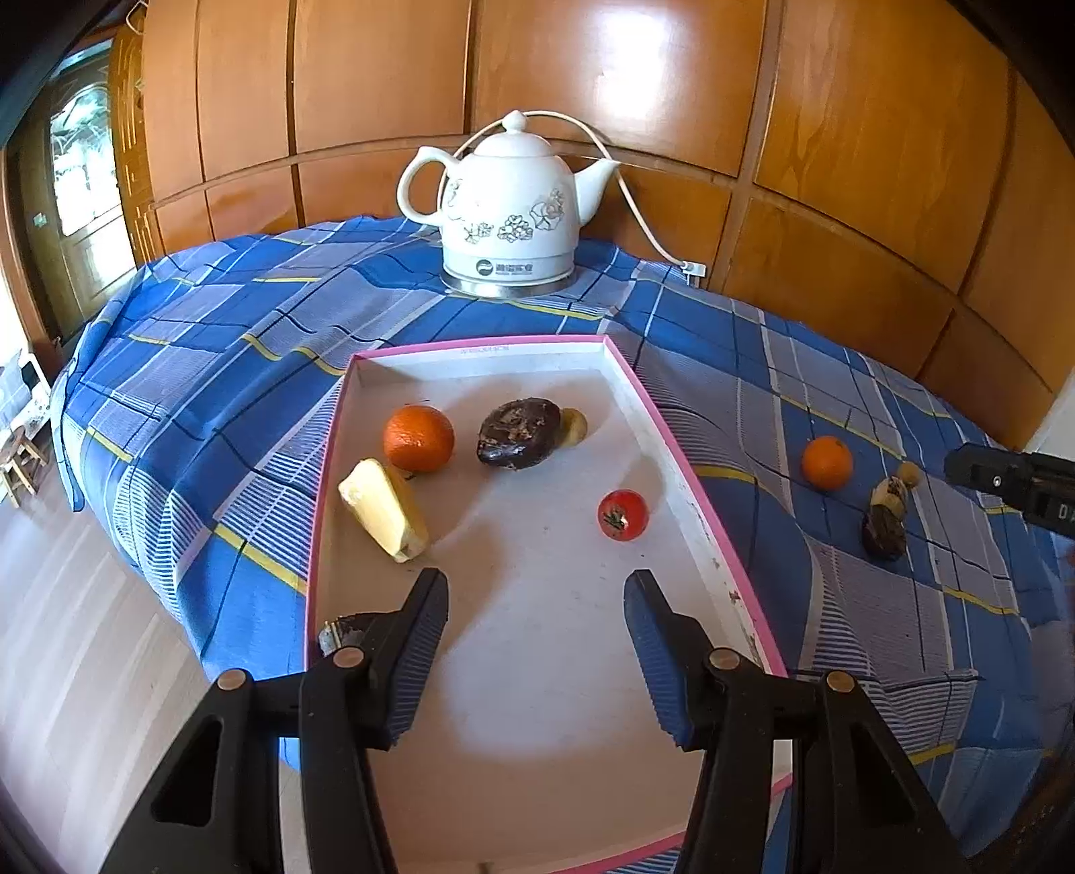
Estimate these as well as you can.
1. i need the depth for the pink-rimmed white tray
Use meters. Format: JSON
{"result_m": 0.214}
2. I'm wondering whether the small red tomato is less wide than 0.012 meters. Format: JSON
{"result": false}
